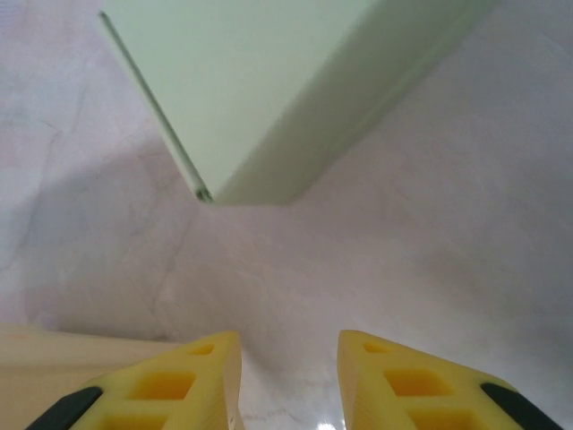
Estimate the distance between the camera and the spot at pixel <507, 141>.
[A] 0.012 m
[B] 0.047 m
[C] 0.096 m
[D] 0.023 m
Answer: [C] 0.096 m
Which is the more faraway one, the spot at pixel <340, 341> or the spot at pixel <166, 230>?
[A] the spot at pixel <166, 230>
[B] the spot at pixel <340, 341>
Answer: [A] the spot at pixel <166, 230>
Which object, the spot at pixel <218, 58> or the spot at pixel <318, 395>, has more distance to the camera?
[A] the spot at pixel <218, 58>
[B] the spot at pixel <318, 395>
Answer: [B] the spot at pixel <318, 395>
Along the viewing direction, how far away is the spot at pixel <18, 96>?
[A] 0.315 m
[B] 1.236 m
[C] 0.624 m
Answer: [A] 0.315 m
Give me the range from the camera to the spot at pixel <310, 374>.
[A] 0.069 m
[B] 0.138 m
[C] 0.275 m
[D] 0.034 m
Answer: [B] 0.138 m
